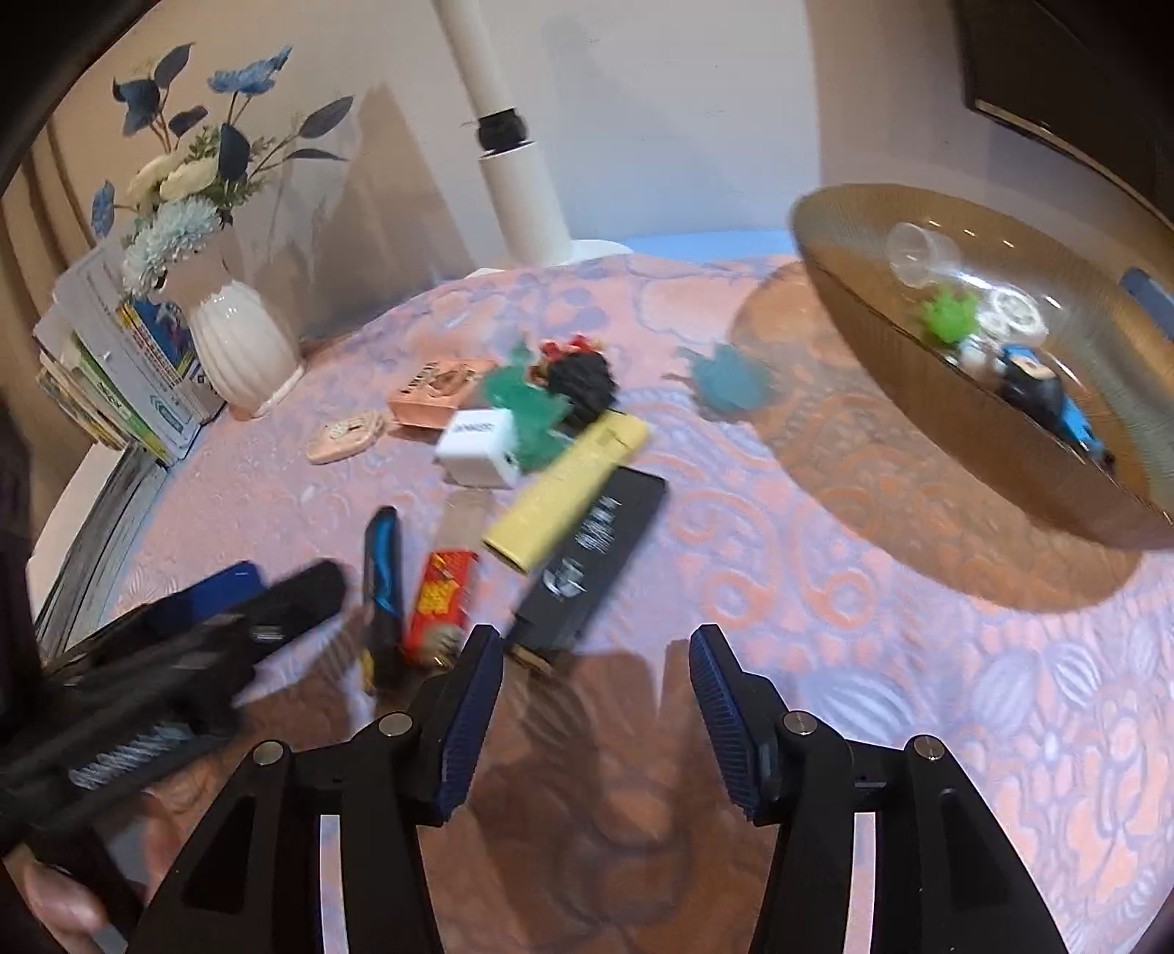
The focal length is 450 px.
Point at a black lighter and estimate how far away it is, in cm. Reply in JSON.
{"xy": [591, 558], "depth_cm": 14.8}
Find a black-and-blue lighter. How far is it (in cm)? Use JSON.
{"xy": [383, 580], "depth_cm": 15.7}
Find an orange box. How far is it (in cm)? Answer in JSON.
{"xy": [440, 389], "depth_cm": 21.7}
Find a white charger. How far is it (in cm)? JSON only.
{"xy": [478, 444], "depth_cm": 17.5}
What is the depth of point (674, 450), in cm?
18.2
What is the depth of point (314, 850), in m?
0.05
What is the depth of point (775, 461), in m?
0.17
